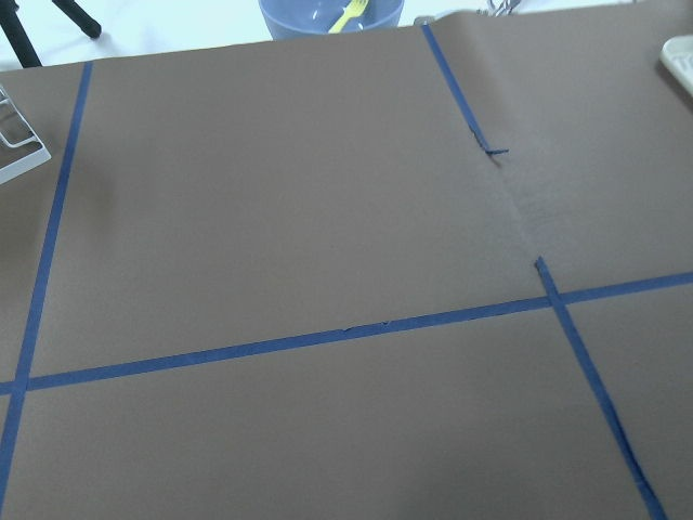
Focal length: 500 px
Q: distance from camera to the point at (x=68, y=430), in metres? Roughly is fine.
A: 0.34
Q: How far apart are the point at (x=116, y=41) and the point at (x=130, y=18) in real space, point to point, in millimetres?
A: 67
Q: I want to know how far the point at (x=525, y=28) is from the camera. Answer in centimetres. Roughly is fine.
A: 61
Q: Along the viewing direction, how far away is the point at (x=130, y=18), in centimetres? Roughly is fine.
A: 83
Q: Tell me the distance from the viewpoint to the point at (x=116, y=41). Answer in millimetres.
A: 787
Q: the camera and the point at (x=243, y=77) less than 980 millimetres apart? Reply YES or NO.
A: YES.
